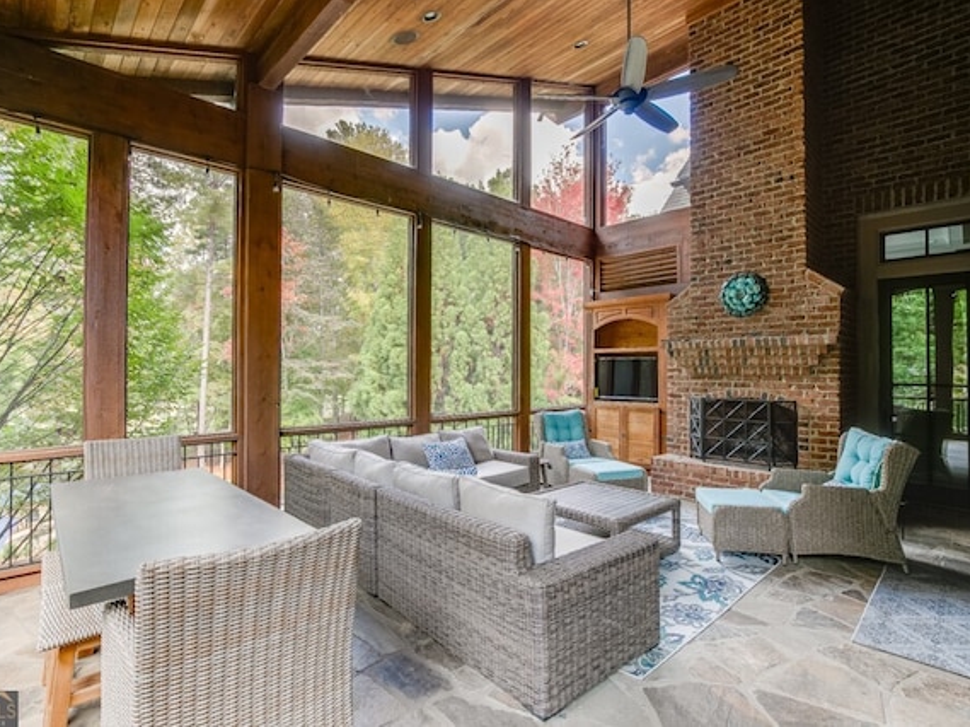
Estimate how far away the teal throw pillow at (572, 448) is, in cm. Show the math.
Edges: (557, 443), (591, 455)
True size ~ 38.9 cm
Size in pixels = sqrt((591 - 557)**2 + (455 - 443)**2) = 36 px
Focal length ~ 520 px
Depth = focal length * true size / size in pixels = 520 * 38.9 / 36 = 561.9 cm
